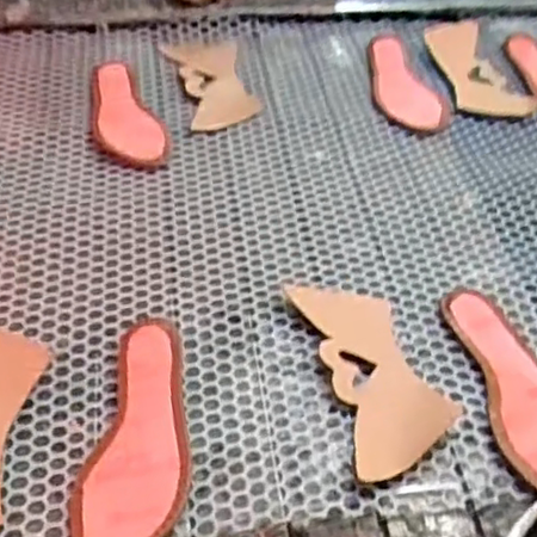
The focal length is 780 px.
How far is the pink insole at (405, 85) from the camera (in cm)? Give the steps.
Edge pixels: (372, 39), (440, 131)
Actual size ~ 13.8 cm
Size in the image = sqrt((440 - 372)**2 + (131 - 39)**2) = 114 px
Distance = focal length * actual size / size in the image = 780 * 13.8 / 114 = 94.4 cm
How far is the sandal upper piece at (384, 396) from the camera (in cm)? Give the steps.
Edge pixels: (315, 286), (389, 480)
Actual size ~ 16.9 cm
Size in the image = sqrt((389 - 315)**2 + (480 - 286)**2) = 208 px
Distance = focal length * actual size / size in the image = 780 * 16.9 / 208 = 63.4 cm
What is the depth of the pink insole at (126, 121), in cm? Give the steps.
Edge pixels: (97, 66), (159, 167)
Actual size ~ 13.1 cm
Size in the image = sqrt((159 - 97)**2 + (167 - 66)**2) = 119 px
Distance = focal length * actual size / size in the image = 780 * 13.1 / 119 = 85.9 cm
